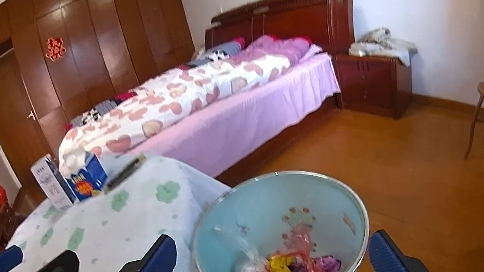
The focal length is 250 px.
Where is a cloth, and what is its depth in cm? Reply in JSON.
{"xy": [216, 137], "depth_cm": 126.0}
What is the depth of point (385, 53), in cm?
150.3
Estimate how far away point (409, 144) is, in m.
1.401
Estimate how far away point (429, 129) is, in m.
1.481
